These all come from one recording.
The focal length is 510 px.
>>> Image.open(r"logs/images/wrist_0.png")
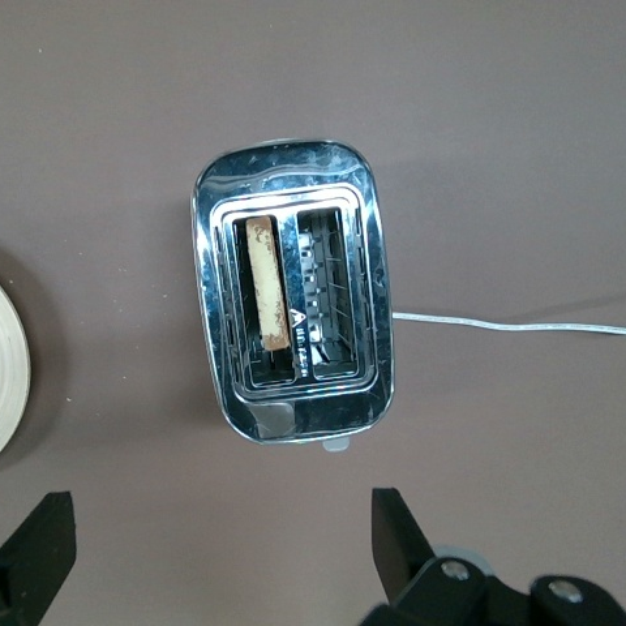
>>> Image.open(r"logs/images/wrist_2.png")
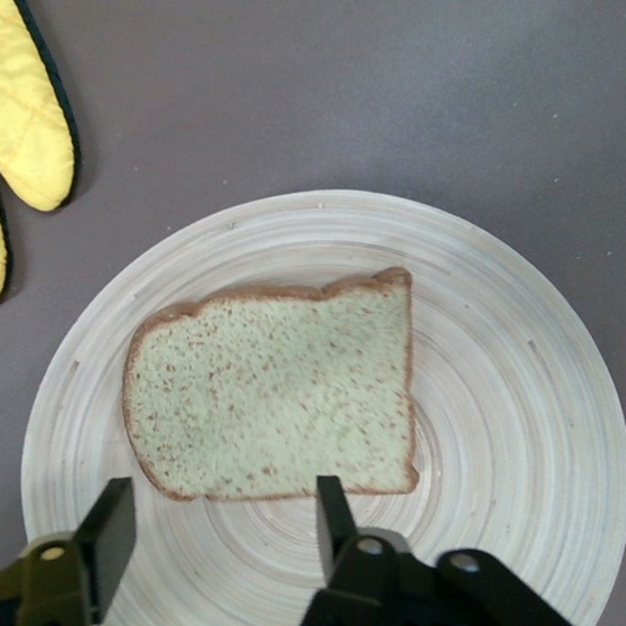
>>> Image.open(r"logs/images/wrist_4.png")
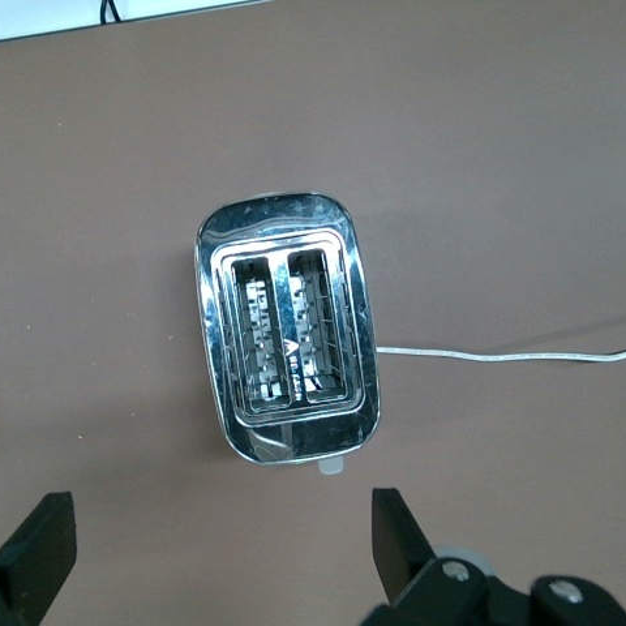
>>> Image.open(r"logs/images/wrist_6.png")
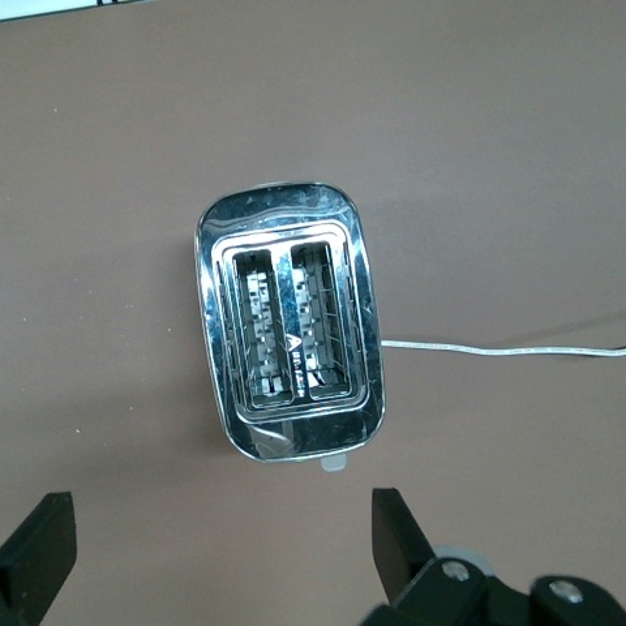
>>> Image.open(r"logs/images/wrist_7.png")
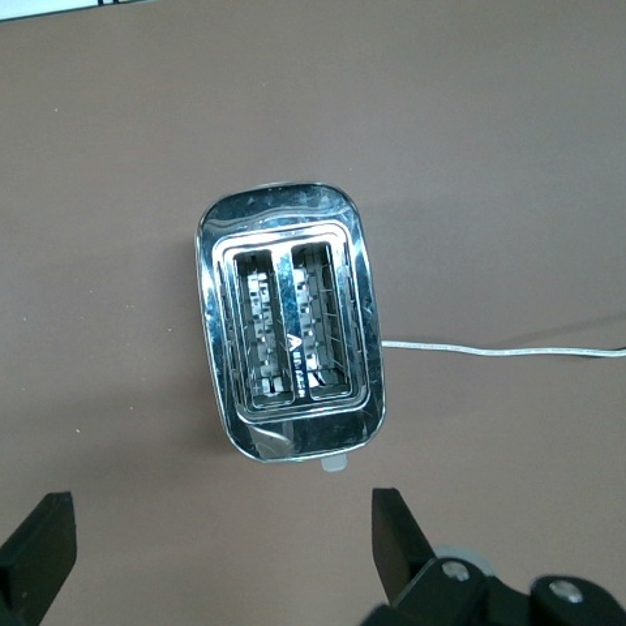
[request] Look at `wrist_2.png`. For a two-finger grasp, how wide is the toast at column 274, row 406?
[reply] I'd say 14.6 centimetres.
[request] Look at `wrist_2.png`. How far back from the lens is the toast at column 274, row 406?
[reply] Close to 25.7 centimetres.
